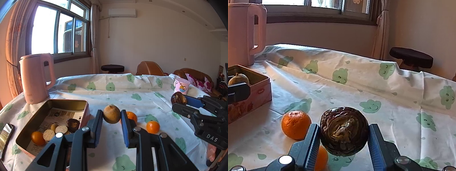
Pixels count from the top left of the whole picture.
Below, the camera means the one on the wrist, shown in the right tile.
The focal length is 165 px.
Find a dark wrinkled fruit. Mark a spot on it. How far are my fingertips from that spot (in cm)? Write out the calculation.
Where the fingertips would meet: at (343, 130), depth ≈ 12.9 cm
Dark wrinkled fruit: at (344, 130), depth ≈ 10.5 cm
Forward = object depth - fingertip depth = 10.5 - 12.9 = -2.4 cm
Right of the fingertips ≈ 0.0 cm
Down from the fingertips ≈ -0.7 cm
Total distance = sqrt(forward^2 + right^2 + down^2) = sqrt((-2.4)^2 + 0.0^2 + (-0.7)^2) = 2.5 cm
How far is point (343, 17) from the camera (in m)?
1.797
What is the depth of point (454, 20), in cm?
179.0
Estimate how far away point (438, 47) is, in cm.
205.6
